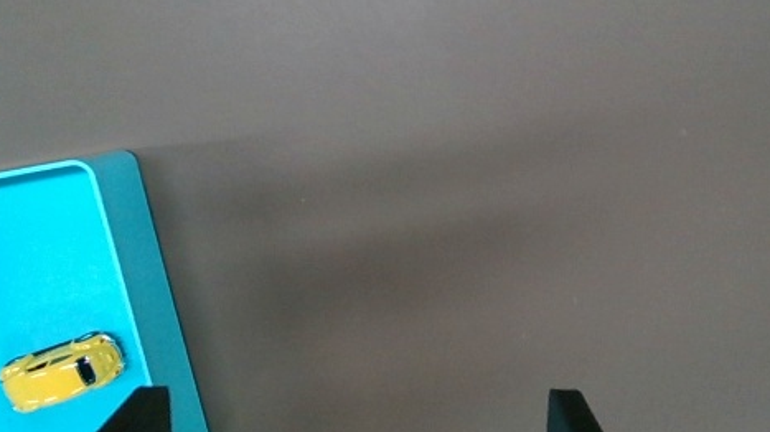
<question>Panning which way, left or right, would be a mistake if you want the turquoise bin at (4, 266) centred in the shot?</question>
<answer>Right.</answer>
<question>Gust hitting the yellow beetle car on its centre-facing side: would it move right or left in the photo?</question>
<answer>Left.</answer>
